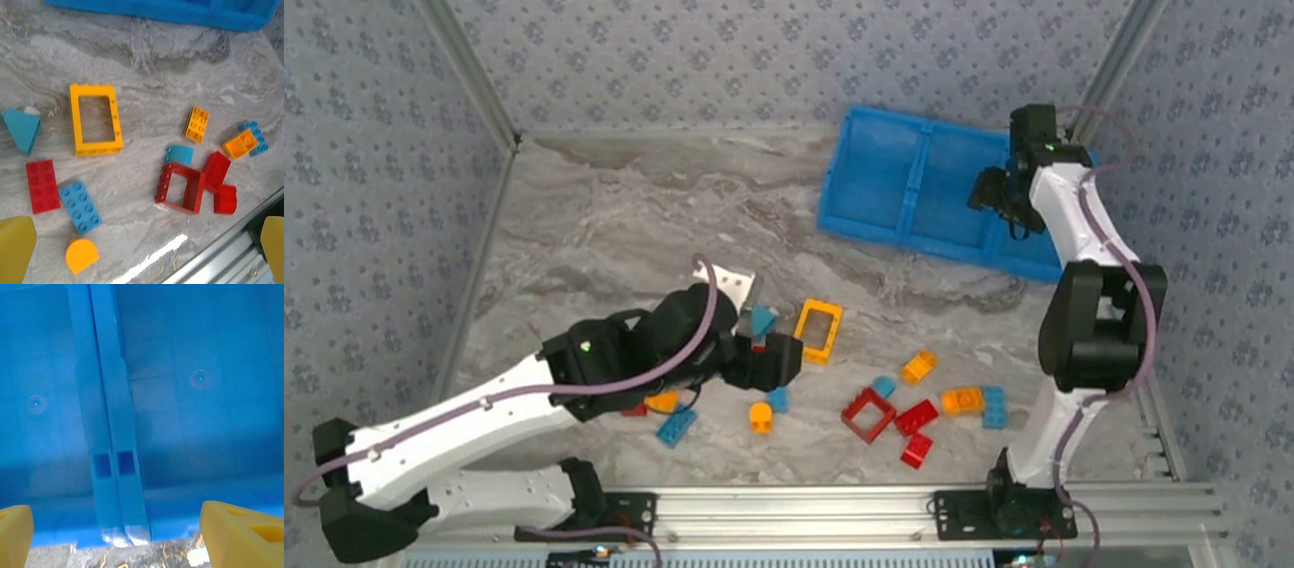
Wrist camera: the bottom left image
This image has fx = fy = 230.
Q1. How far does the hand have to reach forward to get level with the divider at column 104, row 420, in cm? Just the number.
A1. 2.6

